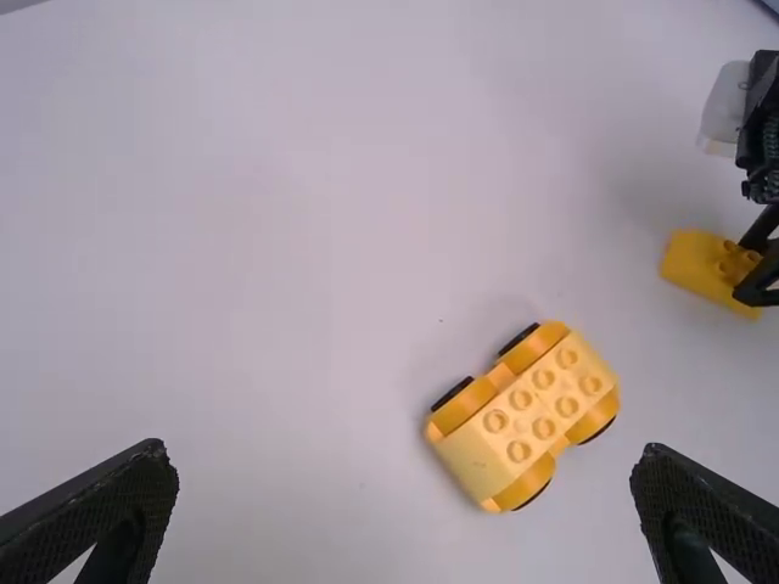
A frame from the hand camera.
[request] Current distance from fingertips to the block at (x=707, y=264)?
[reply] 10.5 inches
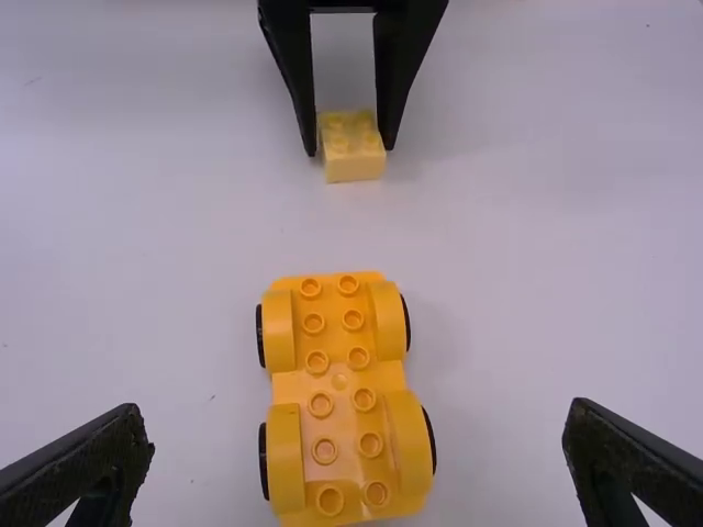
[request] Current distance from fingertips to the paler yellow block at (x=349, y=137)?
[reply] 6.7 inches
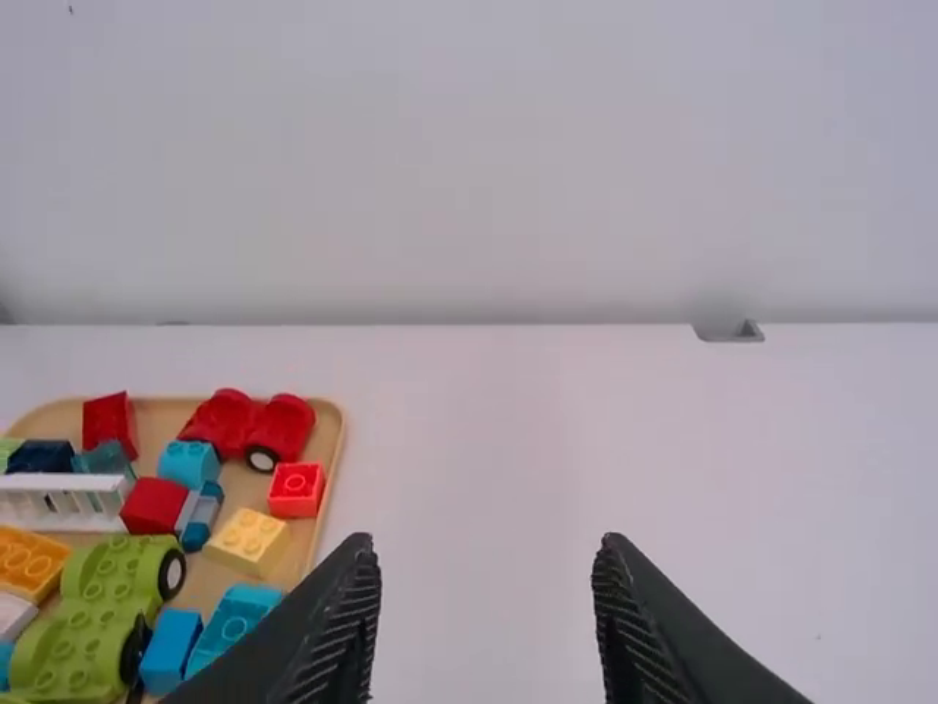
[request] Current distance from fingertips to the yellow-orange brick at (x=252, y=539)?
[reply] 12.2 inches
